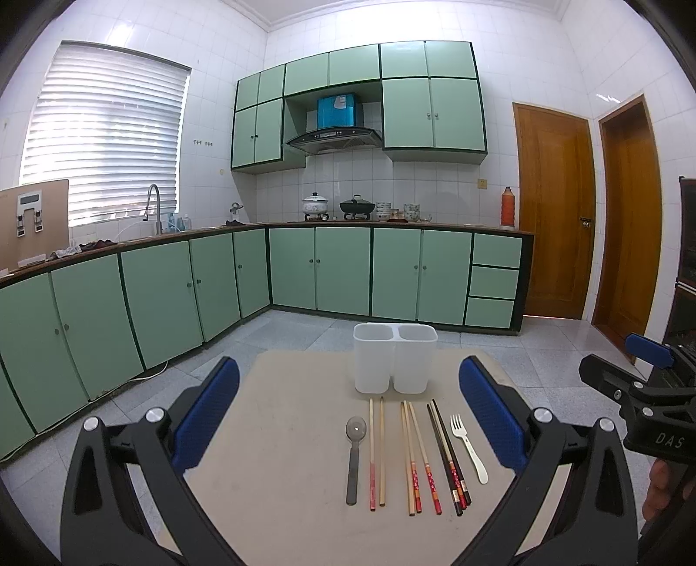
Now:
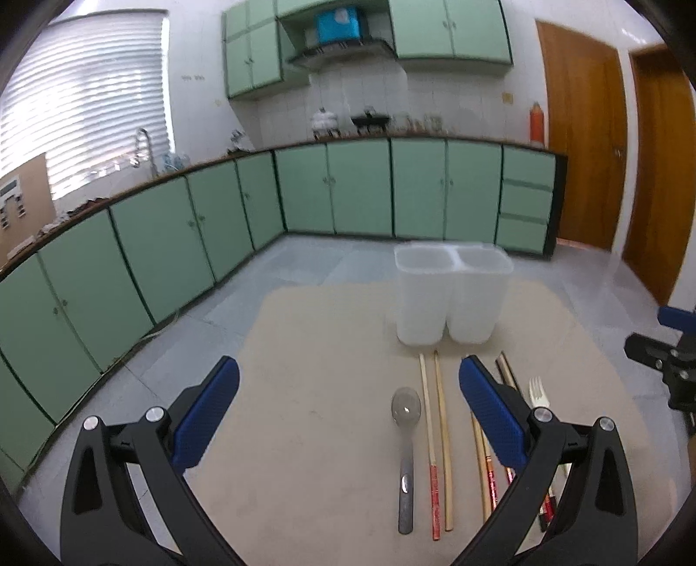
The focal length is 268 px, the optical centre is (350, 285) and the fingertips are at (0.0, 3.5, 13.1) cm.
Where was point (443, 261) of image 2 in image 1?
[387, 334]
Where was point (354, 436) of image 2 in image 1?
[318, 443]
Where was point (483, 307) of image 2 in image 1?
[417, 367]
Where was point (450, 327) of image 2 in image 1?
[394, 382]
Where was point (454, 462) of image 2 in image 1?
[386, 463]
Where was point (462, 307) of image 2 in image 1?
[400, 367]
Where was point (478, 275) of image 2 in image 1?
[410, 343]
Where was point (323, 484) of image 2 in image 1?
[294, 471]
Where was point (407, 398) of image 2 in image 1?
[357, 423]
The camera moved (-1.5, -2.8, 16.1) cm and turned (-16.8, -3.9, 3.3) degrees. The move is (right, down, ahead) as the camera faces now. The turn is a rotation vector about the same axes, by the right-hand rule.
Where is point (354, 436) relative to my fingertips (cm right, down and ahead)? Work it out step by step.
Same point in image 1: (318, 443)
Lens distortion: too large to triangulate
Estimated depth ≈ 25.0 cm
Right of the camera ≈ 0.5 cm
Down from the camera ≈ 15.8 cm
Offset = (right, down, depth) − fingertips = (0.5, 15.8, 25.0) − (0.0, 3.5, 13.1) = (0.5, 12.3, 11.9) cm
If I closed now, would that point be between the fingertips? no
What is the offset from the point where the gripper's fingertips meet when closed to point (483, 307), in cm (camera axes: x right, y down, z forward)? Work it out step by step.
Same point in image 1: (417, 367)
Lens distortion: too large to triangulate
Estimated depth ≈ 30.4 cm
Right of the camera ≈ 16.7 cm
Down from the camera ≈ 2.7 cm
Offset = (right, down, depth) − fingertips = (16.7, 2.7, 30.4) − (0.0, 3.5, 13.1) = (16.7, -0.8, 17.3) cm
If I closed now, would that point be between the fingertips? no
